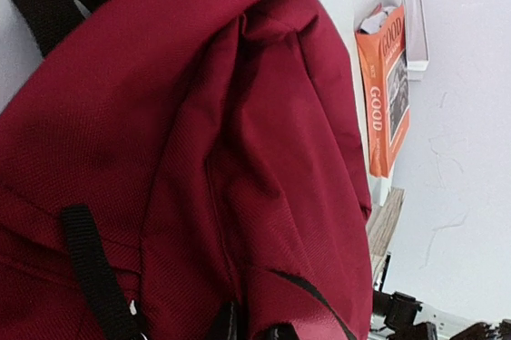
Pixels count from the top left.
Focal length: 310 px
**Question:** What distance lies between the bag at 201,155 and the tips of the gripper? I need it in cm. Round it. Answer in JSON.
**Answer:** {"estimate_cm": 6}

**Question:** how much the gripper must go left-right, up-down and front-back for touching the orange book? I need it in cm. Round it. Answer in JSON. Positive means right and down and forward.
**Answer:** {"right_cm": 18, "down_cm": -5, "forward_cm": 36}

